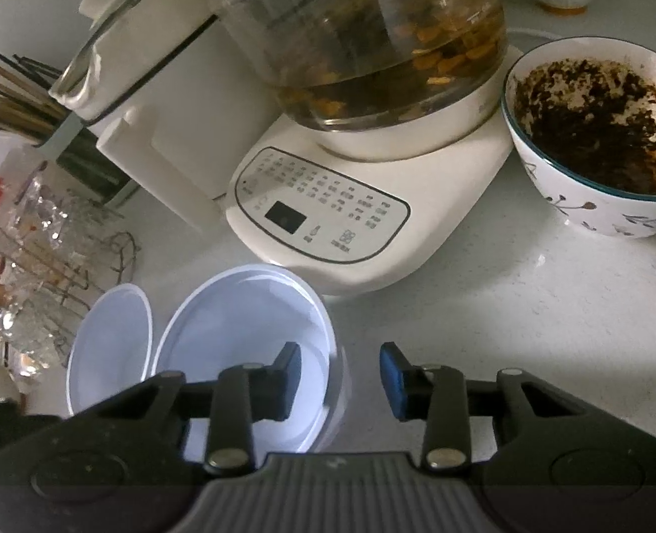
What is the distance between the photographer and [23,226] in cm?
24.9

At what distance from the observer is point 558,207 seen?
0.147 metres

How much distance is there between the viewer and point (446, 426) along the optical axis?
64 millimetres

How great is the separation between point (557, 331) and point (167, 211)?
358 mm

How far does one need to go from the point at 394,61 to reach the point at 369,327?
13.9cm

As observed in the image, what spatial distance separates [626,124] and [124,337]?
393mm

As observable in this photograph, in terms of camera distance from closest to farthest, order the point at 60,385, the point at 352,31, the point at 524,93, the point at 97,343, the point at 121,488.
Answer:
the point at 121,488 < the point at 352,31 < the point at 524,93 < the point at 97,343 < the point at 60,385

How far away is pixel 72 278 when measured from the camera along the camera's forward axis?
0.948 ft

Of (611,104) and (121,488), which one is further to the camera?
(611,104)

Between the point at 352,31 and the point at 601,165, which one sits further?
the point at 601,165

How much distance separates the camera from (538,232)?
0.179 metres

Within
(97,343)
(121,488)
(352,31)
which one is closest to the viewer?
(121,488)

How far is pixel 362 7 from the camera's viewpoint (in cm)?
12.7

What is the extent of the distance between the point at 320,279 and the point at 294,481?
0.138 metres

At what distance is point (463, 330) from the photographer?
17.6cm

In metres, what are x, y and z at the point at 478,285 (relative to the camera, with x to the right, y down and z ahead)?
(0.080, 0.010, 0.183)

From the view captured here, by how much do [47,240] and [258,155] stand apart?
0.215 m

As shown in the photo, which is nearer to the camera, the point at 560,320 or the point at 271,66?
the point at 560,320

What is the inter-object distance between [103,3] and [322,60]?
21.2cm

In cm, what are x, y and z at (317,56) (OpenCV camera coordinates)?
(-0.5, -10.2, 15.6)

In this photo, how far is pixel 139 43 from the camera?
18.7 centimetres

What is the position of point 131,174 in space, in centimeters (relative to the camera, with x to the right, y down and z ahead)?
(-13.1, -6.0, 21.3)

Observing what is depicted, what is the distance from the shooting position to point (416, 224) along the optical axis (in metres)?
0.175
